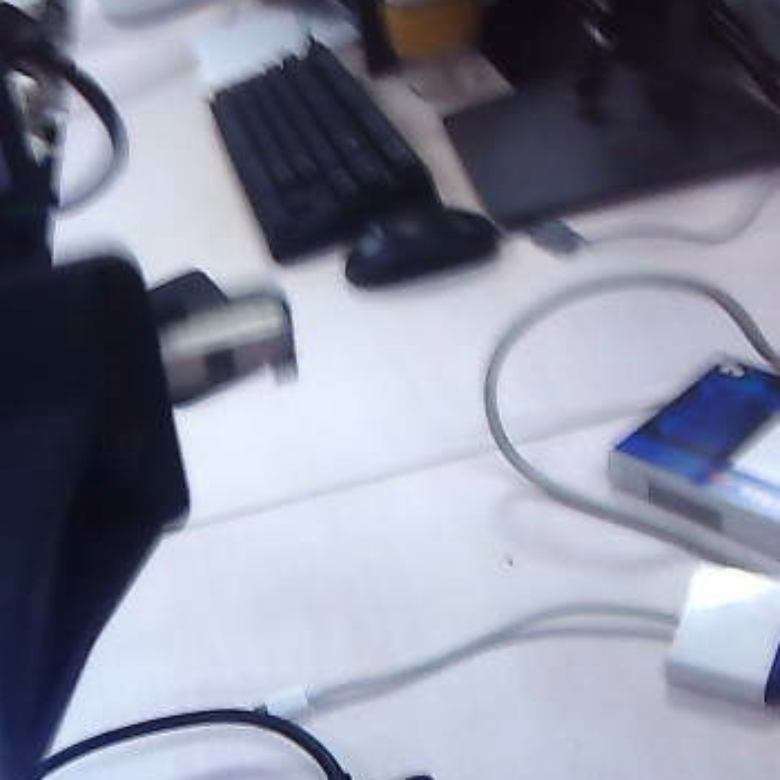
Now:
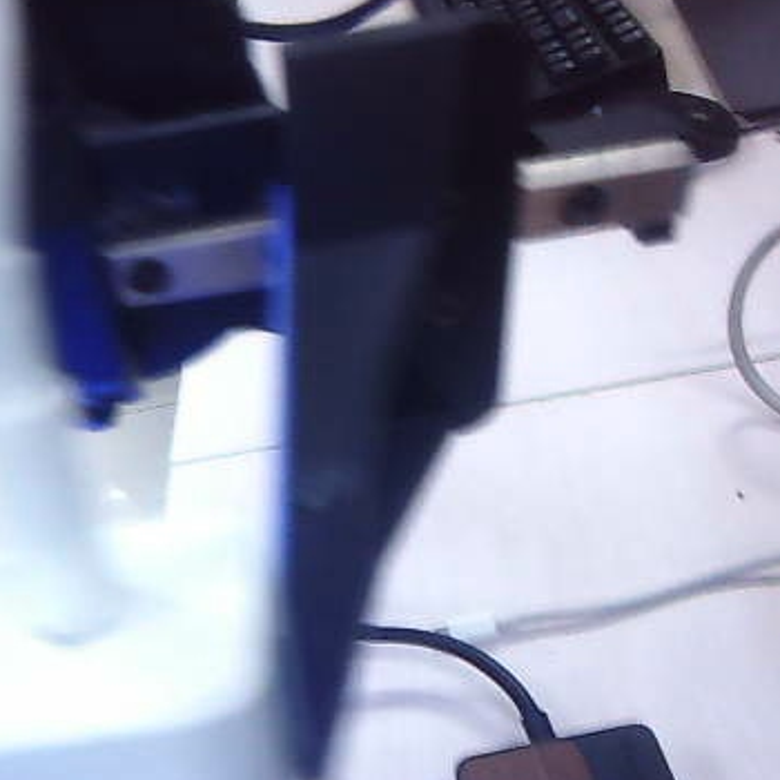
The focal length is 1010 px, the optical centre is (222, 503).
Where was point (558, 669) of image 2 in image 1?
[362, 733]
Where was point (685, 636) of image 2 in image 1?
[468, 691]
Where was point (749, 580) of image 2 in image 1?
[519, 636]
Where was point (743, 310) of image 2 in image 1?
[497, 397]
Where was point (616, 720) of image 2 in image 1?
[407, 774]
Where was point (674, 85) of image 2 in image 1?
[444, 200]
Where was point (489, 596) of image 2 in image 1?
[301, 671]
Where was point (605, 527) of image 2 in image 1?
[398, 598]
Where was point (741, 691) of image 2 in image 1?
[515, 736]
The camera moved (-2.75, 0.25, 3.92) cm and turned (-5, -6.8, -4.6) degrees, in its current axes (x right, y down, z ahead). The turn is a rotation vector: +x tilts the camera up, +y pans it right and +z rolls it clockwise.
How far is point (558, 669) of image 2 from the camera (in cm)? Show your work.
In image 1: (362, 733)
Lens distortion: small
Corrected for the turn = (362, 733) rotated by (5, 6.8, 4.6) degrees = (468, 661)
Parallax in x = 468 − 558 = -90 px
Pixels from centre = 468 − 222 = 246 px
Depth = (focal length × move right − pixels from centre × move ahead) / parallax = (1010 × (-2.75) − 246 × 3.92) / (-90) = (-2777.5 − 964.32) / (-90) = -3741.82 / (-90) = 41.6 cm
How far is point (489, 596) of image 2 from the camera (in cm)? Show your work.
In image 1: (301, 671)
Lens distortion: small
Corrected for the turn = (301, 671) rotated by (5, 6.8, 4.6) degrees = (411, 594)
Parallax in x = 411 − 489 = -78 px
Pixels from centre = 411 − 222 = 189 px
Depth = (focal length × move right − pixels from centre × move ahead) / parallax = (1010 × (-2.75) − 189 × 3.92) / (-78) = (-2777.5 − 740.88) / (-78) = -3518.38 / (-78) = 45.1 cm
